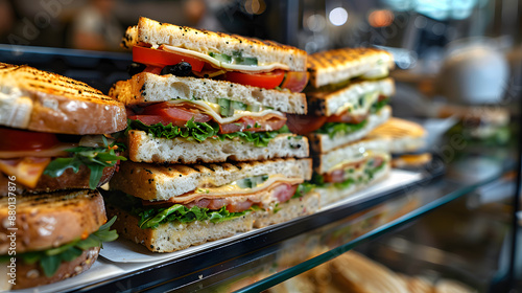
Let's figure out how wide the stacked sandwich at pixel [208, 137] is.
0.113 meters
Please tell me how long the white bread slice at pixel [197, 177] is.
0.121 meters
how far away is the white bread slice at pixel [197, 177] from the sandwich at pixel [204, 200]
0.015 meters
